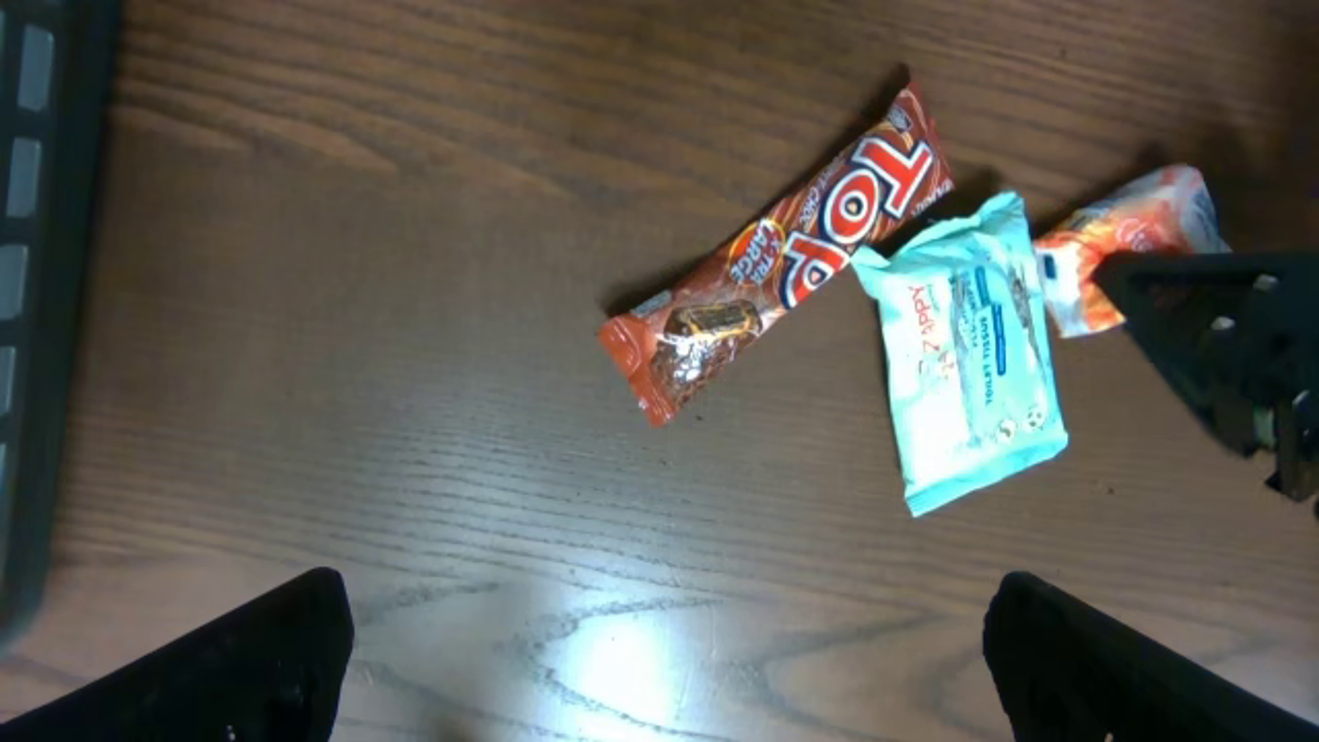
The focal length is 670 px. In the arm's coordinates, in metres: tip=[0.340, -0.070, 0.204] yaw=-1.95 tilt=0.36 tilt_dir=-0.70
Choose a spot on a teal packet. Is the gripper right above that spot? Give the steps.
Teal packet: at (955, 289)
Going straight down, the gripper lands at: (606, 393)
Offset right in the image ≈ 0.144 m
Offset up in the image ≈ 0.048 m
Image right, in the arm's axes = (cos(yaw), sin(yaw)) = (cos(-1.95), sin(-1.95)) = (-0.370, -0.929)
Image up, in the arm's axes = (-sin(yaw), cos(yaw)) = (0.929, -0.370)
Move = offset right × image right + offset up × image up = 0.144 × (-0.370, -0.929) + 0.048 × (0.929, -0.370) = (-0.009, -0.152) m
Target = tip + move = (0.340, -0.070) + (-0.009, -0.152) = (0.331, -0.222) m
Length of the move = √((-0.009)² + (-0.152)²) = 0.152 m
Lined up (within 0.02 m)? 0.152 ≥ 0.02, so no
